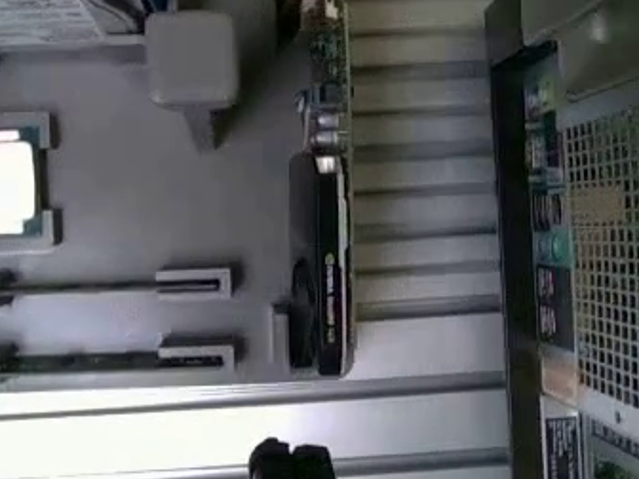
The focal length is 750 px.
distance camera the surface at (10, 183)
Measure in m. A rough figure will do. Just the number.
0.34
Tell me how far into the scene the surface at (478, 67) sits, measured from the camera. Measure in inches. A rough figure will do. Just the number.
15
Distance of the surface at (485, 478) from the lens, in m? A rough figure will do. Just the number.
0.39
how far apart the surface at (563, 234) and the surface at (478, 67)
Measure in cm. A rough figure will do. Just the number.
10
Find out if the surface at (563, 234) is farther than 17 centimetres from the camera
Yes.
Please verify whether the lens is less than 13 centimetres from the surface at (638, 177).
No.
